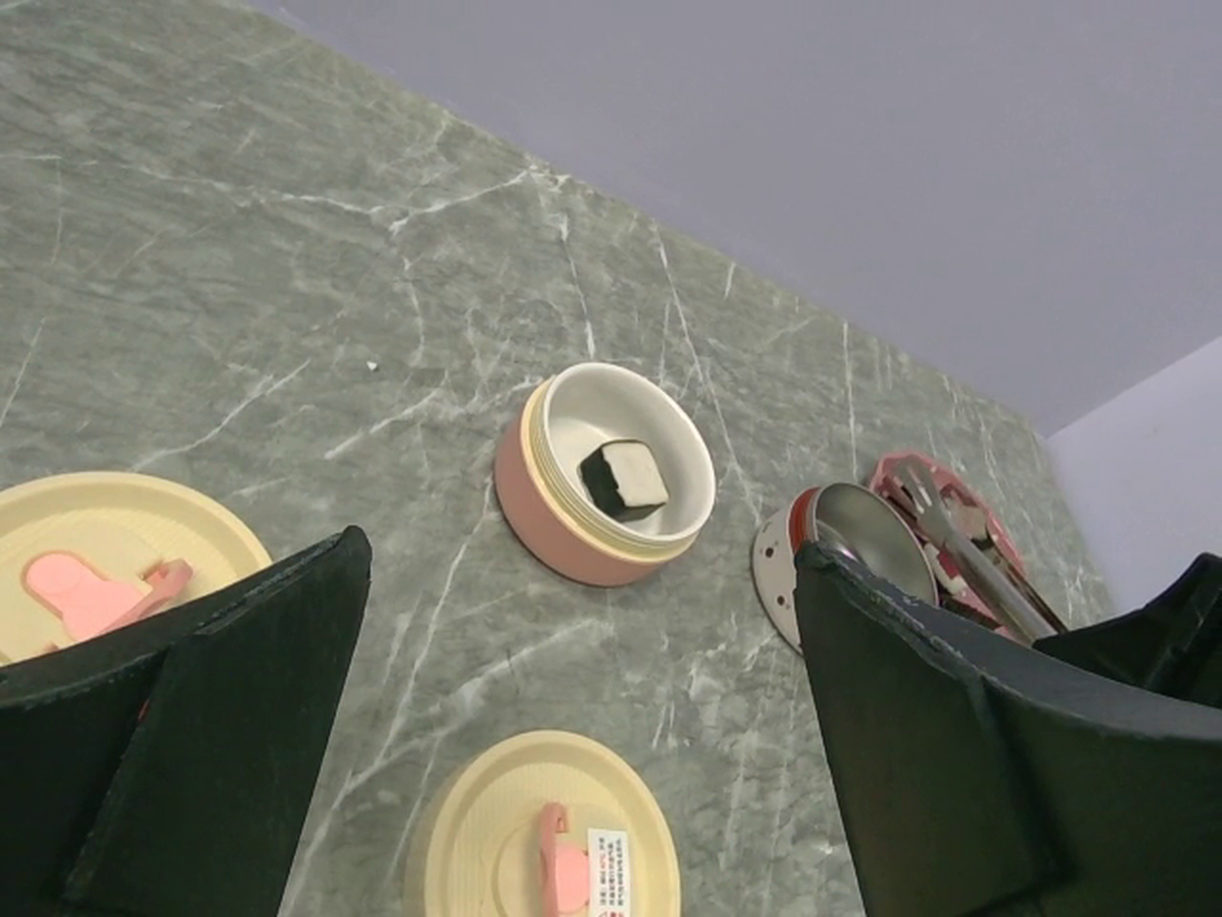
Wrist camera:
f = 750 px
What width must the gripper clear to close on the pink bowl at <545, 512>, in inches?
Maybe 4.4 in.
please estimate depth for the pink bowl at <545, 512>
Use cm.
I'd estimate 36.6 cm.
